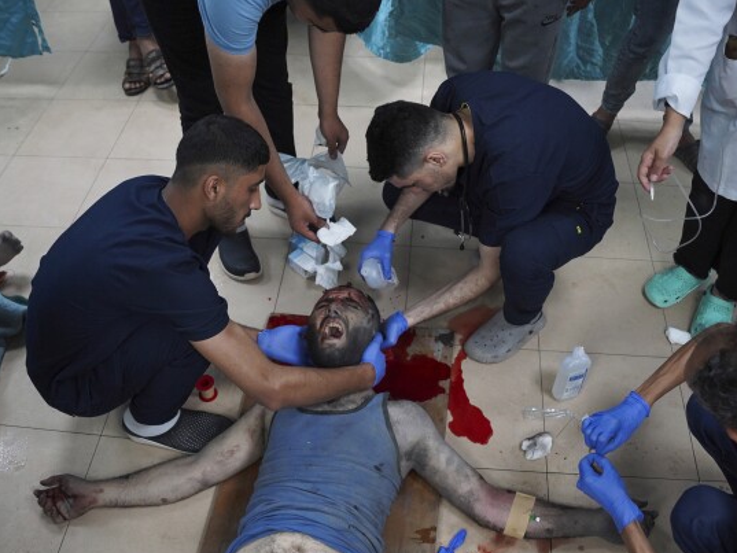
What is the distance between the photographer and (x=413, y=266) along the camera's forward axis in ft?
9.15

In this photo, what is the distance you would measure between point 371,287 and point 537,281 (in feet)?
2.31

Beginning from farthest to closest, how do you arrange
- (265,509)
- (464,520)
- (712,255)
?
(712,255), (464,520), (265,509)

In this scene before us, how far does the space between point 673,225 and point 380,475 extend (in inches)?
71.5

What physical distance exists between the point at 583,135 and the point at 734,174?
496 millimetres

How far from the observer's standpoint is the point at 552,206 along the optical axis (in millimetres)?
2308

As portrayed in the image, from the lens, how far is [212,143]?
1709 millimetres

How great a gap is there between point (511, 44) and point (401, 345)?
125 cm

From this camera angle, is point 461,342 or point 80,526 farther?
point 461,342

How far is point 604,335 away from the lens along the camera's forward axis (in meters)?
2.53

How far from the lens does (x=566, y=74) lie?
137 inches

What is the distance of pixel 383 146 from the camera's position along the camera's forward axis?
6.51ft

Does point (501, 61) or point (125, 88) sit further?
point (125, 88)

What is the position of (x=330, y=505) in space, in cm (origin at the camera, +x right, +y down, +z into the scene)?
(-10, 58, 171)

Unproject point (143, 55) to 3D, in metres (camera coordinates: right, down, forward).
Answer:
(-1.23, -1.20, 3.78)

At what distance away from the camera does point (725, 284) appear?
2.48 metres

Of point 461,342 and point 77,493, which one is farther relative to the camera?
point 461,342

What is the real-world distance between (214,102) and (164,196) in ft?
3.03

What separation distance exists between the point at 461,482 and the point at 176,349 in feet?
3.04

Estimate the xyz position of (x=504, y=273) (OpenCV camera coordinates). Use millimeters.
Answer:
(446, -8, 2256)

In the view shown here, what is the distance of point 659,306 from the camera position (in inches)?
103

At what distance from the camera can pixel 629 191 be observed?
306cm

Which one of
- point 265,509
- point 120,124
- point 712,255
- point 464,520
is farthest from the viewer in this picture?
point 120,124
